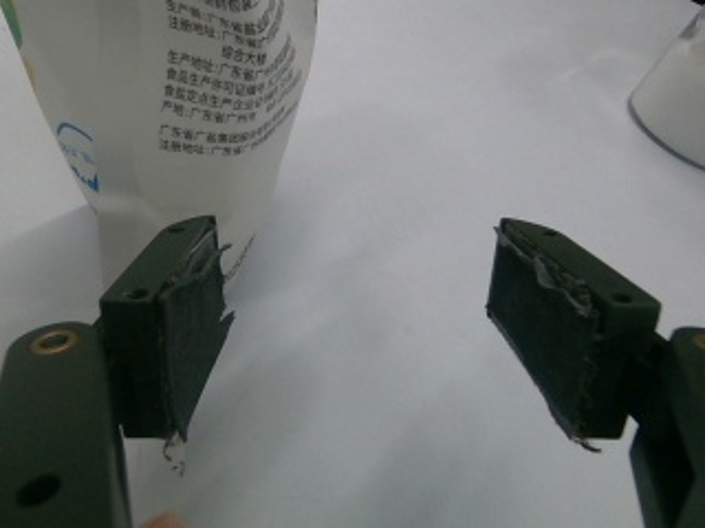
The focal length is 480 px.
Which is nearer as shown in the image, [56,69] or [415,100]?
[56,69]

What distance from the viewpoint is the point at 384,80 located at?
232 millimetres

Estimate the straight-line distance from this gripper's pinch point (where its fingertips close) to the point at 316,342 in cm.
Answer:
3.1

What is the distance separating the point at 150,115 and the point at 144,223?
0.021 m

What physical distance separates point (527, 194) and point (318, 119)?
9.4 cm

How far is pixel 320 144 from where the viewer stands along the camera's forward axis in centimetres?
19.0

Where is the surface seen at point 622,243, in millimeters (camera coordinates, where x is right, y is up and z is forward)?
(111, 9, 203)

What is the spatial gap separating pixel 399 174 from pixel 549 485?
4.64 inches

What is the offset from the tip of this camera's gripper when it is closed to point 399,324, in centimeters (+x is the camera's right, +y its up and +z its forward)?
(1.1, -1.2, 3.5)

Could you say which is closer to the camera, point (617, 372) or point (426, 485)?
point (617, 372)

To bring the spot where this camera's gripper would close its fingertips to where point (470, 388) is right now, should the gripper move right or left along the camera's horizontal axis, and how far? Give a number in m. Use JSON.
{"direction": "right", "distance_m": 0.030}

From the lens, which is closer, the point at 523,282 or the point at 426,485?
the point at 523,282

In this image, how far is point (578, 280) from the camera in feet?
0.262

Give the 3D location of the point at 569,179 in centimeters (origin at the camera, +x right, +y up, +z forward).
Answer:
(9.8, 3.9, 22.1)

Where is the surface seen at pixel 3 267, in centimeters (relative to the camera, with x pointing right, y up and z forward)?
(-9.5, -0.1, 12.3)

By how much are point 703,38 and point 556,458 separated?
0.742 ft

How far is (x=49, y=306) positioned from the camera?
0.120 m

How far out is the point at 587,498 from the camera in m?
0.130

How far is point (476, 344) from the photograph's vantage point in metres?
0.151

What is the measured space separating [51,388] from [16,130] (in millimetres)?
134

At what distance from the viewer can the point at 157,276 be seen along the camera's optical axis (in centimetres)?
7.2

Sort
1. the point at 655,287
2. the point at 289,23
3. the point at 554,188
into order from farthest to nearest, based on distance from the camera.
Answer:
the point at 554,188 → the point at 655,287 → the point at 289,23

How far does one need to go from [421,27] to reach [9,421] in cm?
28.4

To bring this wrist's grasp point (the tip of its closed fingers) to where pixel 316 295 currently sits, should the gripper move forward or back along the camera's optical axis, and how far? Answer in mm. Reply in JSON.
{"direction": "forward", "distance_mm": 32}

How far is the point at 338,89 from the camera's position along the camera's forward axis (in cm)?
21.7

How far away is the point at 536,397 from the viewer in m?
0.145

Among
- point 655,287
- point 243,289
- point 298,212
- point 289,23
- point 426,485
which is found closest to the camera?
point 289,23
